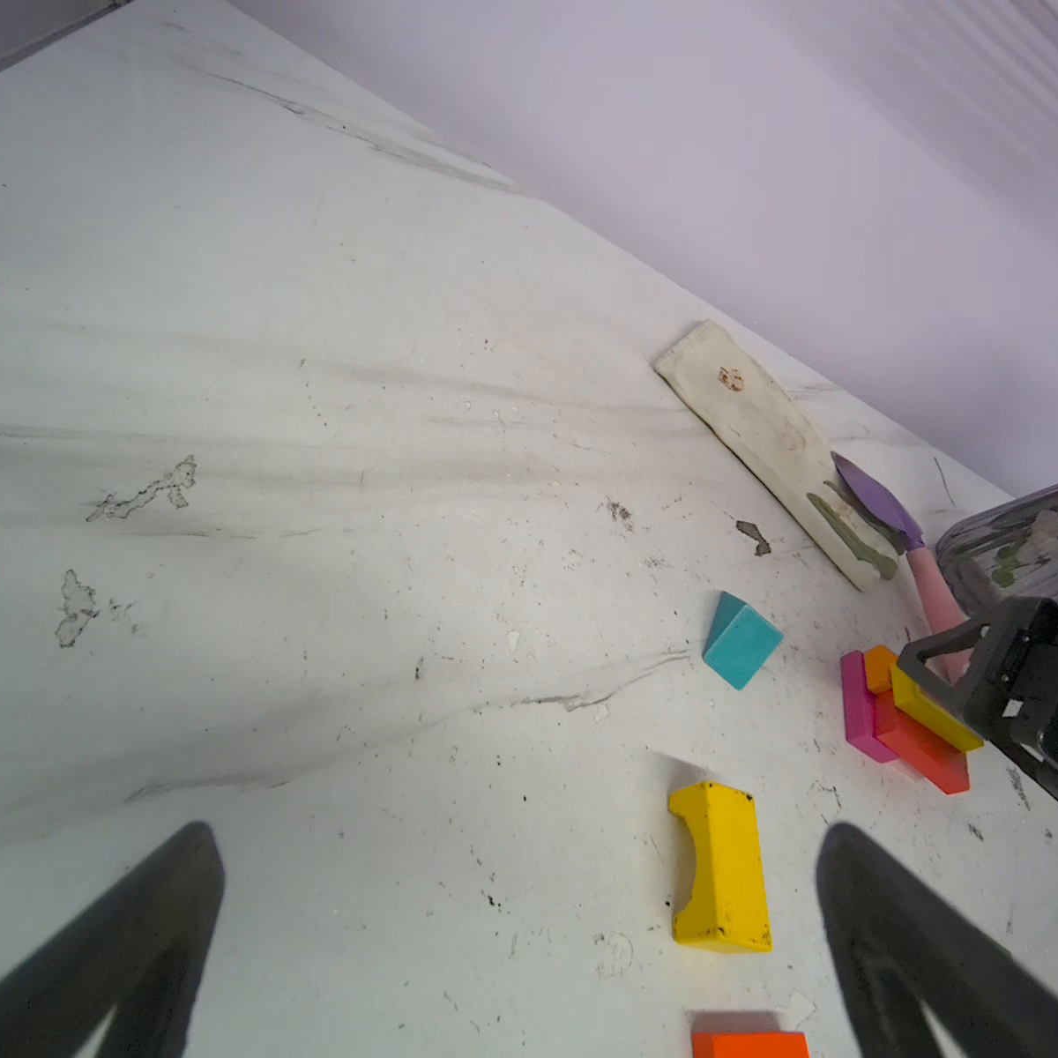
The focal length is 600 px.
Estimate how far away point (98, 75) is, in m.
0.36
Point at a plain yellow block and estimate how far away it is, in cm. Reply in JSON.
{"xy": [726, 916], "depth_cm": 24.1}
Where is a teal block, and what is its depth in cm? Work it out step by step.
Position in the image: (743, 641)
Edges: (710, 667), (756, 612)
Apparent span = √((756 − 710)² + (667 − 612)²) = 72 px
Physical span ≈ 4.0 cm
Distance = focal length × physical span ÷ apparent span = 600 × 4.0 ÷ 72 = 33.3 cm
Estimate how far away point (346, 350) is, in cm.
34.1
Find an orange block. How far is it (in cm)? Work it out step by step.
Position in the image: (925, 751)
Edges: (876, 709), (968, 785)
Apparent span = √((968 − 876)² + (785 − 709)²) = 119 px
Physical span ≈ 7.2 cm
Distance = focal length × physical span ÷ apparent span = 600 × 7.2 ÷ 119 = 36.3 cm
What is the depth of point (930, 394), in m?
0.67
